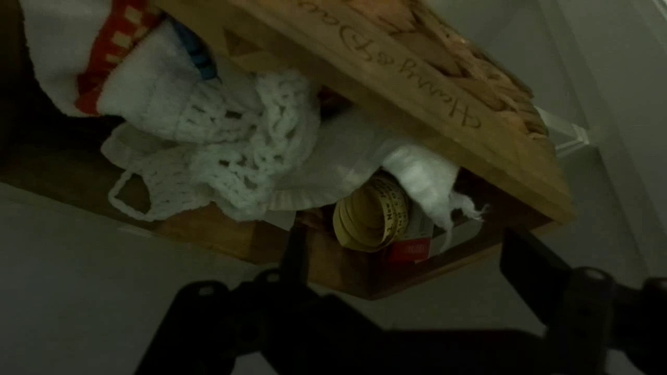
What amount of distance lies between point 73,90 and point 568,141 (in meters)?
0.362

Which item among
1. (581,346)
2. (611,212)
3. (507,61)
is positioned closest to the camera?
(581,346)

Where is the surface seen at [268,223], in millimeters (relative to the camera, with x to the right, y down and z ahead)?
(-56, 27, 315)

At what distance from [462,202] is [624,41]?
0.238 metres

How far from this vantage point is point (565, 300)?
0.097 m

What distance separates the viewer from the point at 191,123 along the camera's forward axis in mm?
193

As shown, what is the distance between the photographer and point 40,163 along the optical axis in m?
0.235

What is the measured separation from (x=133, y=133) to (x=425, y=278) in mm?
235

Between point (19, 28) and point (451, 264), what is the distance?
0.932ft

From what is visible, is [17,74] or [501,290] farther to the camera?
[501,290]

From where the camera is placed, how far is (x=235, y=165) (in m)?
0.188

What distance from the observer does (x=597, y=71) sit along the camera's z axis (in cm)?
32.5

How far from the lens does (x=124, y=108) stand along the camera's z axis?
0.604 ft

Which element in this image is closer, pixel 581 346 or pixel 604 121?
pixel 581 346

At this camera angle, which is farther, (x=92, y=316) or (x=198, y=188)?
(x=92, y=316)

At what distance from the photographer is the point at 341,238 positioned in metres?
0.335

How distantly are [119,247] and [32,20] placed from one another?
0.403 m

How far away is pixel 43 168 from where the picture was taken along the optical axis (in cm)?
23.5

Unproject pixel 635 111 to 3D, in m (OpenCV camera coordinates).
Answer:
(0.222, -0.058, 0.283)

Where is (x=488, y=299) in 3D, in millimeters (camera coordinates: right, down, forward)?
(159, 114, 399)

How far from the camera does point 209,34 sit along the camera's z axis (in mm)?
154

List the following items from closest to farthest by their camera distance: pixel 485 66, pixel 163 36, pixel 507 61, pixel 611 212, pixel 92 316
1. pixel 163 36
2. pixel 485 66
3. pixel 611 212
4. pixel 92 316
5. pixel 507 61

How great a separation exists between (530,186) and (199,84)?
7.00 inches
